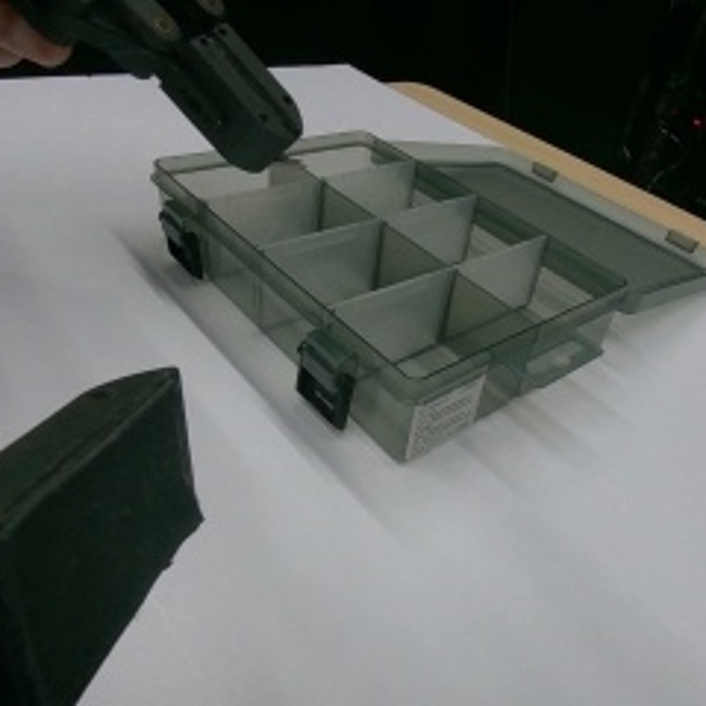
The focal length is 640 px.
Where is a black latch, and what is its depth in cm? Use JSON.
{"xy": [327, 363], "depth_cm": 22.5}
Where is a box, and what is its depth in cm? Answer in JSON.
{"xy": [433, 272], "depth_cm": 27.9}
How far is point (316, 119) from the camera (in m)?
0.506
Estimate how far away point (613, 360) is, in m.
0.307
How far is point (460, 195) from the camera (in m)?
0.341
